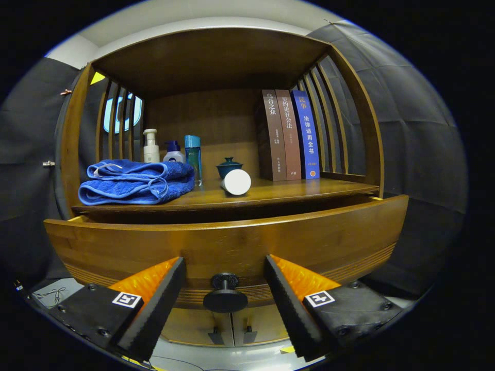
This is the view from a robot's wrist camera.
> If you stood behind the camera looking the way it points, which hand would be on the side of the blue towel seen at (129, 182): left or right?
left
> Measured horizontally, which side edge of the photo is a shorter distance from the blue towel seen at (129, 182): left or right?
left
